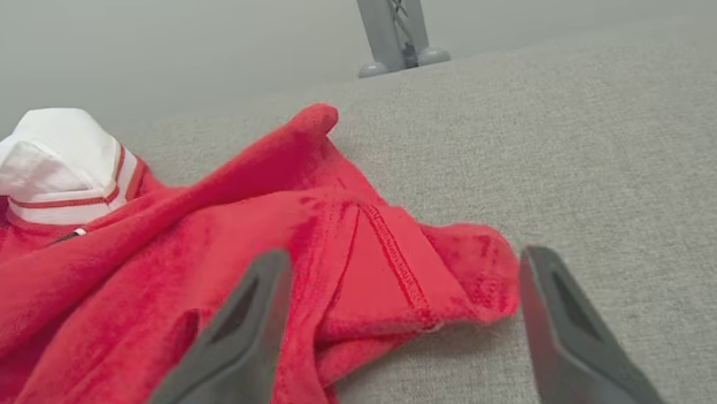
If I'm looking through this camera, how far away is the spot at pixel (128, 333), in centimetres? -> 21.5 centimetres
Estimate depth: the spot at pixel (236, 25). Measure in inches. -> 26.5 inches
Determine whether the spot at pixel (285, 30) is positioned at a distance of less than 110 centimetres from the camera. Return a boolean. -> true
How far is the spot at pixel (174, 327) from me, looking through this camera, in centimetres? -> 21.2 centimetres
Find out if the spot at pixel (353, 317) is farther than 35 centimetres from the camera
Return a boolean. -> false
